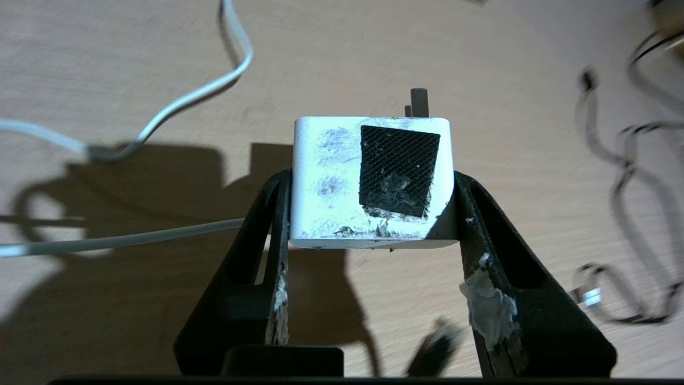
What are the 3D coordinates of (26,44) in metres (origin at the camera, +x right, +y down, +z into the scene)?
(-0.150, -0.073, 0.164)

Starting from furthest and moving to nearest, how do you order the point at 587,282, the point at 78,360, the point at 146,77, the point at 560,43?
1. the point at 560,43
2. the point at 587,282
3. the point at 146,77
4. the point at 78,360

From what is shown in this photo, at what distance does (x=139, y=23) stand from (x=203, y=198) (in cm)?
10.6

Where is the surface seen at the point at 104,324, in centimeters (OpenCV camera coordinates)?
(-9.5, 5.0, 13.7)

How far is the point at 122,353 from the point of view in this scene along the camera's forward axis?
0.446 feet

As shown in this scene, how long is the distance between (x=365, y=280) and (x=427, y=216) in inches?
3.37

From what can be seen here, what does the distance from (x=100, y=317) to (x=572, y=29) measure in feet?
1.601

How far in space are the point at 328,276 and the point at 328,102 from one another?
0.107m

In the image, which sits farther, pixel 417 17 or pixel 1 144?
pixel 417 17

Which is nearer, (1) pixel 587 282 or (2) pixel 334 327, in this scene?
(2) pixel 334 327

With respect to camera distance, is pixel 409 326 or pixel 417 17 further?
pixel 417 17

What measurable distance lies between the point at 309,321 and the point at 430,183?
0.096 meters

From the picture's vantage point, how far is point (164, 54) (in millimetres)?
187

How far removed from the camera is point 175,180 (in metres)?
0.167

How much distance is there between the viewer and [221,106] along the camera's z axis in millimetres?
189

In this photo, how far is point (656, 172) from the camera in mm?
345

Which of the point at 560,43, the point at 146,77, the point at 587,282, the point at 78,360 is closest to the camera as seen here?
the point at 78,360

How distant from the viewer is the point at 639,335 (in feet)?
0.824

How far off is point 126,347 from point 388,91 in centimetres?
20.5

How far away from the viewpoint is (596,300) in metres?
0.245

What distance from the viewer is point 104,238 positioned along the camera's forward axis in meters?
0.139

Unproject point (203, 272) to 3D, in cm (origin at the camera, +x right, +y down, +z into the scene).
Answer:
(-6.4, 3.4, 15.8)

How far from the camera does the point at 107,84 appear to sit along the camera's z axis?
6.70 inches
